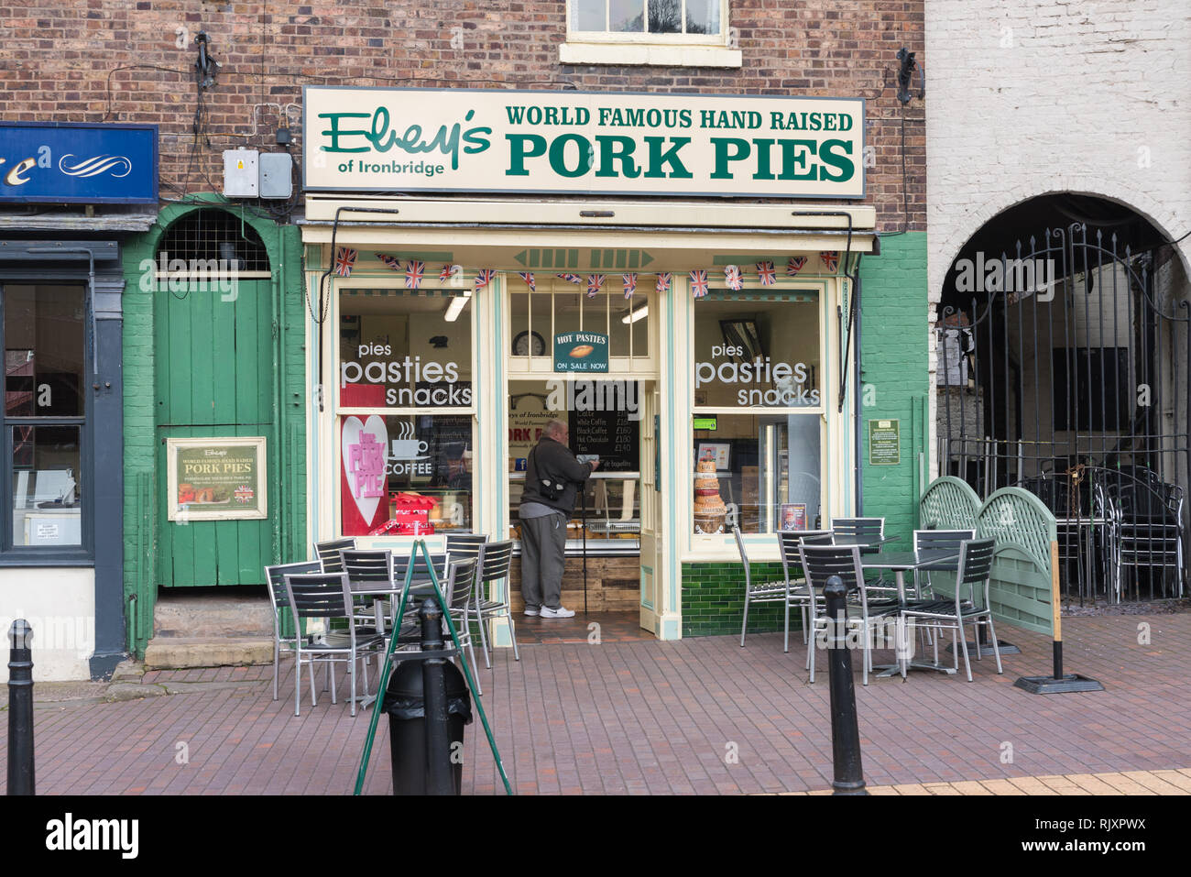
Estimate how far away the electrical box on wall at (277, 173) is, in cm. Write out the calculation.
Opposite edges: (275, 152), (275, 198)
Physical size ≈ 35.8 cm
Size in pixels = 198 - 152 = 46 px
Focal length ≈ 1130 px
Depth = focal length × physical size / size in pixels = 1130 × 35.8 / 46 = 879.4 cm
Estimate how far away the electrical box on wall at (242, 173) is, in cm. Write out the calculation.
Opposite edges: (240, 149), (240, 197)
Physical size ≈ 38.1 cm
Size in pixels = 197 - 149 = 48 px
Depth = focal length × physical size / size in pixels = 1130 × 38.1 / 48 = 896.9 cm
